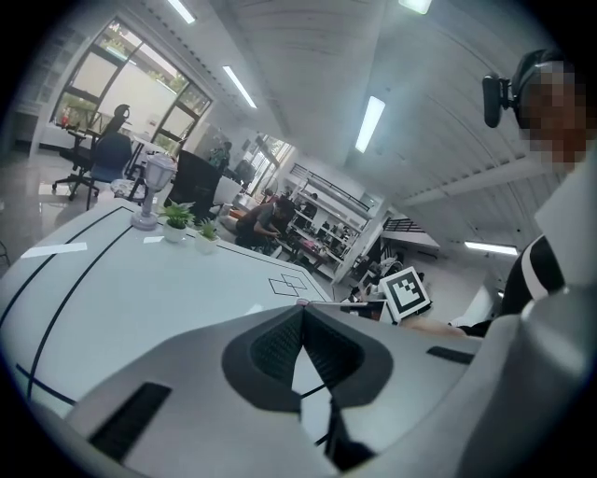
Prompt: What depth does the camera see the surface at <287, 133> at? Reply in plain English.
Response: 3.49 metres from the camera.

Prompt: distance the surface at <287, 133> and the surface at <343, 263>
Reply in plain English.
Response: Best guess: 3.91 metres.

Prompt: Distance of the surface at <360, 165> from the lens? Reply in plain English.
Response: 3.15 metres, roughly.

